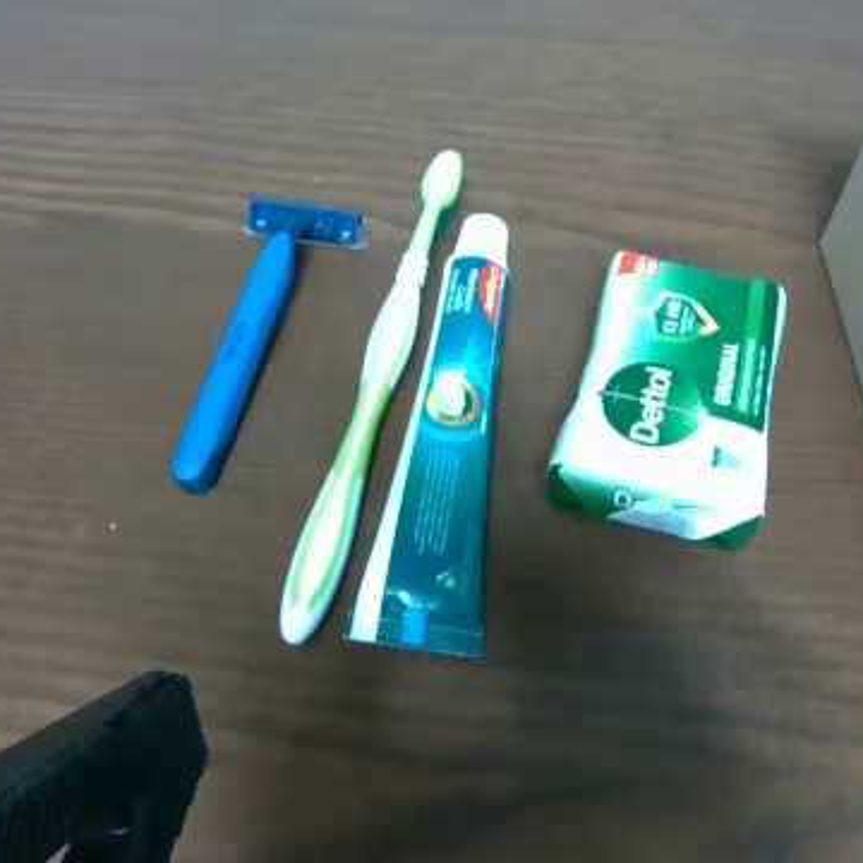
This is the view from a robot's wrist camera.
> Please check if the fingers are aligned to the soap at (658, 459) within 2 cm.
No
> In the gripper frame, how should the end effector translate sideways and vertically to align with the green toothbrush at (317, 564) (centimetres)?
Left 6.0 cm, down 4.7 cm
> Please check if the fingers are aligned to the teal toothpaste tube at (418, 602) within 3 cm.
No
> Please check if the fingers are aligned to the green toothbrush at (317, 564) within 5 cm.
No
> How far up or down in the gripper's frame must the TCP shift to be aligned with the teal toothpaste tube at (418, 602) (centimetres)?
Down 5.3 cm
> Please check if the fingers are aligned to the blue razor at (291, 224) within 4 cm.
No
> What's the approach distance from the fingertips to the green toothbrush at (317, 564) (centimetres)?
9.5 cm
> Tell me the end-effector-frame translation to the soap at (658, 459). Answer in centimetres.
Right 2.9 cm, down 2.3 cm, forward 10.9 cm
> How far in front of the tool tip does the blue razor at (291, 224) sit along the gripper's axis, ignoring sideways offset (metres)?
0.208 m
